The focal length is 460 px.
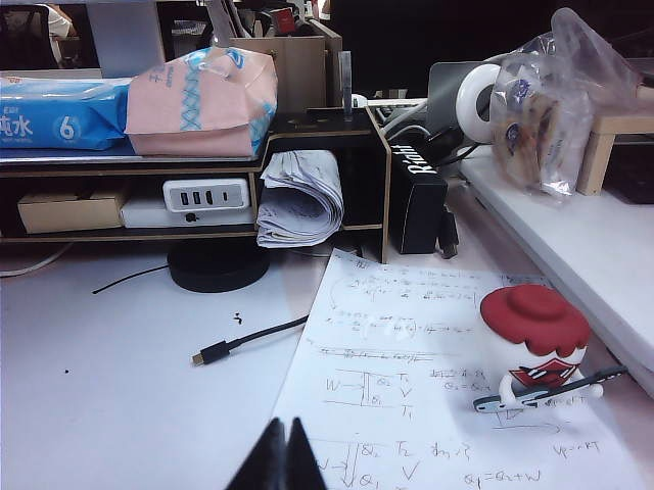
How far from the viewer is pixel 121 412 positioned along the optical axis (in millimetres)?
308

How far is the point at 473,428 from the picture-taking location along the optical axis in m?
0.29

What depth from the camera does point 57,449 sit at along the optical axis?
282 mm

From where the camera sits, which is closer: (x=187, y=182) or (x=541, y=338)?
(x=541, y=338)

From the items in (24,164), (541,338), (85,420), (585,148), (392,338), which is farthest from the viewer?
(585,148)

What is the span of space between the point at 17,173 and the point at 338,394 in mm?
341

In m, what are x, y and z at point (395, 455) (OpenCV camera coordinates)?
(0.037, 0.126, 0.276)

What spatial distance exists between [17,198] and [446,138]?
0.49 metres

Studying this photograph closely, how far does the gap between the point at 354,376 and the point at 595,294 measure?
182 millimetres

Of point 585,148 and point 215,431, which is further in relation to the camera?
point 585,148

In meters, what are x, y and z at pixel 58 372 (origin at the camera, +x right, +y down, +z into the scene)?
(-0.200, 0.094, 0.341)

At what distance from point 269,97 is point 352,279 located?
21.4cm

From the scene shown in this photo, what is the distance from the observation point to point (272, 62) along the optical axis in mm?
563

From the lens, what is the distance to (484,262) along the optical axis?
1.567 feet

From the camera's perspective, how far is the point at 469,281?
0.45m

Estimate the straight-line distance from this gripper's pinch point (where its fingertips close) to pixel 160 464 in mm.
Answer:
219

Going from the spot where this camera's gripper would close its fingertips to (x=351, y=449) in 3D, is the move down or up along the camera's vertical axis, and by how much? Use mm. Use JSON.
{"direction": "down", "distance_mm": 87}

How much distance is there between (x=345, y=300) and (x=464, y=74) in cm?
36.8

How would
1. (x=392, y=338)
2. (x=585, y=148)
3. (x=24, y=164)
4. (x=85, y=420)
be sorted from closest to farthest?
(x=85, y=420), (x=392, y=338), (x=24, y=164), (x=585, y=148)

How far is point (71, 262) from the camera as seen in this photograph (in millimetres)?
482

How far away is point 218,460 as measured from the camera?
0.28 meters

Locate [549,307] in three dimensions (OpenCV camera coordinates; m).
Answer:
(0.132, 0.039, 0.284)

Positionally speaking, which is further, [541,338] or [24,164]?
[24,164]

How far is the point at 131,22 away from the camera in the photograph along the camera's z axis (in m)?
0.50

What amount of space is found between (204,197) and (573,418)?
343 millimetres

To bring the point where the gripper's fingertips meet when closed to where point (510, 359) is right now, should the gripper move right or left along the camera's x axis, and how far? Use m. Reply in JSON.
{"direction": "right", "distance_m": 0.116}

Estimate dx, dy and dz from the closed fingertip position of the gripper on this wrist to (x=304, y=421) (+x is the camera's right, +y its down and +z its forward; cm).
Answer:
(-1.0, 7.8, 20.5)
